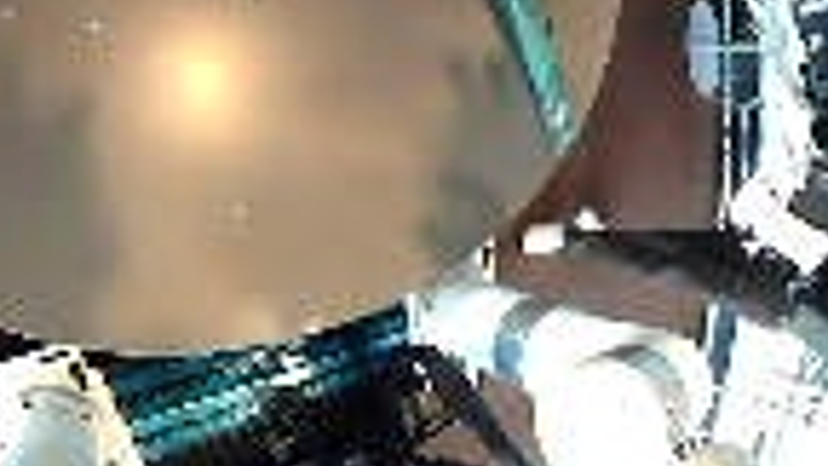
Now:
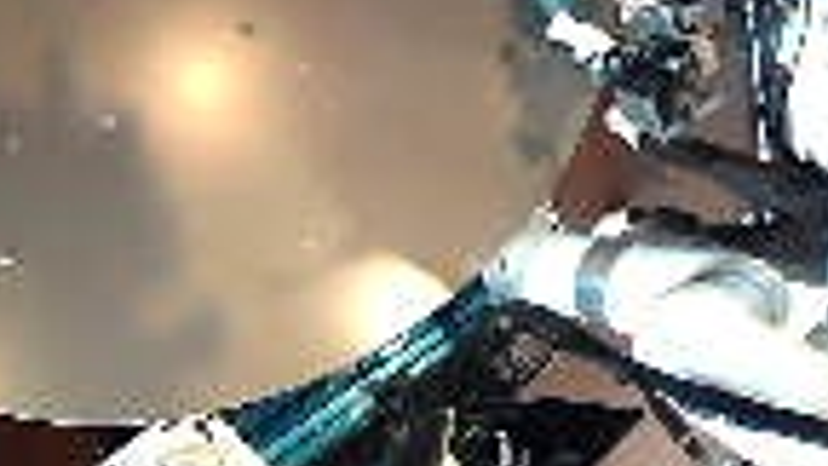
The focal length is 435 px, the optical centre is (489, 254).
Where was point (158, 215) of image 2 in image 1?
[108, 133]
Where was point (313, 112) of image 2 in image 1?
[283, 90]
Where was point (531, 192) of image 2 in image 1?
[468, 238]
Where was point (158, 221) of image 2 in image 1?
[106, 138]
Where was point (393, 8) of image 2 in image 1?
[387, 24]
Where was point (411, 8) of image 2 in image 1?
[403, 29]
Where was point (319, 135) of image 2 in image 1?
[282, 113]
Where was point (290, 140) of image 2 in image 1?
[253, 108]
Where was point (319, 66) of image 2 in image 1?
[302, 50]
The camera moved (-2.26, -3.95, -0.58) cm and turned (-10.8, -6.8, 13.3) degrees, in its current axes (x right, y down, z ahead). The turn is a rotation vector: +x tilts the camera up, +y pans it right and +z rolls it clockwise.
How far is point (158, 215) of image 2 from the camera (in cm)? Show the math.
Same point in image 1: (108, 133)
Lens distortion: too large to triangulate
Depth by eye ≈ 24.0 cm
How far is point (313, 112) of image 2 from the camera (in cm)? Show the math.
Same point in image 1: (283, 90)
Lens distortion: too large to triangulate
Depth by eye ≈ 29.5 cm
